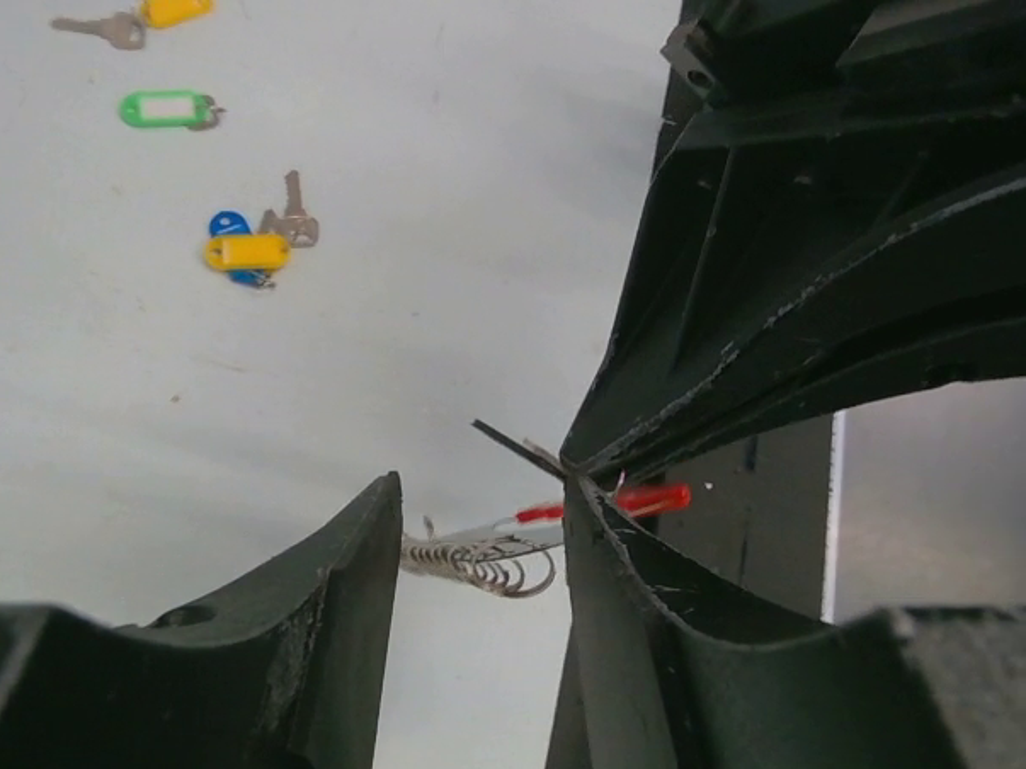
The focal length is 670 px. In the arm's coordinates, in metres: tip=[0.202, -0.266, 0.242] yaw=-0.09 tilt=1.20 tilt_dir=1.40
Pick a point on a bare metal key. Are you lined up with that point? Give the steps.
Bare metal key: at (125, 29)
Spot straight below the gripper: (394, 574)
Gap right in the picture ≈ -0.185 m
Gap up in the picture ≈ 0.332 m
Picture right, in the arm's axes = (cos(yaw), sin(yaw)) = (cos(-0.09), sin(-0.09)) = (0.996, -0.090)
Picture up, in the arm's axes = (-sin(yaw), cos(yaw)) = (0.090, 0.996)
Move = gap right · picture right + gap up · picture up = -0.185 · (0.996, -0.090) + 0.332 · (0.090, 0.996) = (-0.154, 0.347) m
Target = tip + move = (0.202, -0.266) + (-0.154, 0.347) = (0.048, 0.081) m
Length of the move = √((-0.154)² + 0.347²) = 0.380 m
Lined up (within 0.02 m)? 0.380 ≥ 0.02, so no
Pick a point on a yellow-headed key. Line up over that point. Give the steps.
Yellow-headed key: at (227, 250)
Spot straight below the gripper: (394, 574)
Gap right in the picture ≈ -0.106 m
Gap up in the picture ≈ 0.180 m
Picture right, in the arm's axes = (cos(yaw), sin(yaw)) = (cos(-0.09), sin(-0.09)) = (0.996, -0.090)
Picture up, in the arm's axes = (-sin(yaw), cos(yaw)) = (0.090, 0.996)
Move = gap right · picture right + gap up · picture up = -0.106 · (0.996, -0.090) + 0.180 · (0.090, 0.996) = (-0.089, 0.189) m
Target = tip + move = (0.202, -0.266) + (-0.089, 0.189) = (0.113, -0.077) m
Length of the move = √((-0.089)² + 0.189²) = 0.209 m
Lined up to begin with (within 0.02 m)? 0.209 ≥ 0.02, so no
